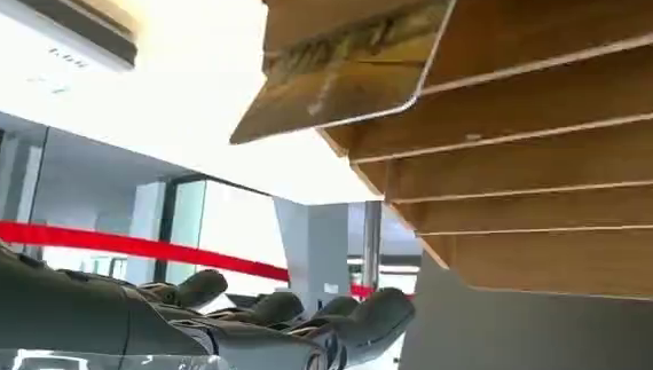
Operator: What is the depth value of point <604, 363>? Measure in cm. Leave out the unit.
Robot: 26.3
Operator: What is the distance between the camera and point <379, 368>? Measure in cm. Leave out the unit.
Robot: 867.3
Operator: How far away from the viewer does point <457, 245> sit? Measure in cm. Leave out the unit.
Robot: 23.3
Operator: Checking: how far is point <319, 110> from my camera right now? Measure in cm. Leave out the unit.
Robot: 11.7
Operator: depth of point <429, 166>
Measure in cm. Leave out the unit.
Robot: 19.8
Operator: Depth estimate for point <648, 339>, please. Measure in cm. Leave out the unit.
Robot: 25.8
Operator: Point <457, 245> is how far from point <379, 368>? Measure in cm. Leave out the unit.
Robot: 905.0
